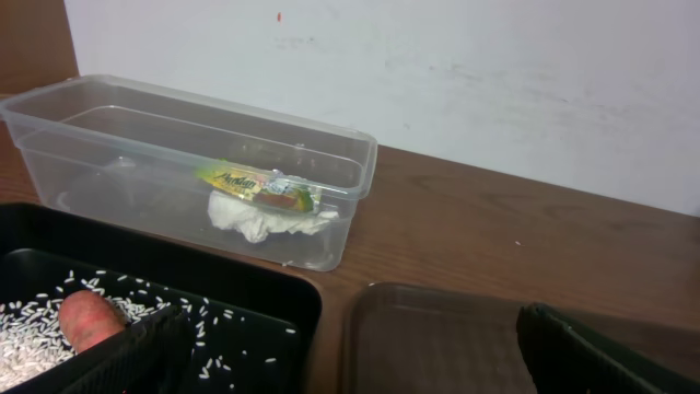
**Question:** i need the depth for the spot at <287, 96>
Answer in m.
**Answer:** 0.583

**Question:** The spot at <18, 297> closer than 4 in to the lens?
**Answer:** no

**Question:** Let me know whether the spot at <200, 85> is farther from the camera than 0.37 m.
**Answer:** yes

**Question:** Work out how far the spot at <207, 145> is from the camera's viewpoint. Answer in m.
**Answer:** 0.413

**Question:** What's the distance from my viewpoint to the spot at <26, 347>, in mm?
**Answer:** 222

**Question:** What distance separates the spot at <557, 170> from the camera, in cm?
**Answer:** 60.2

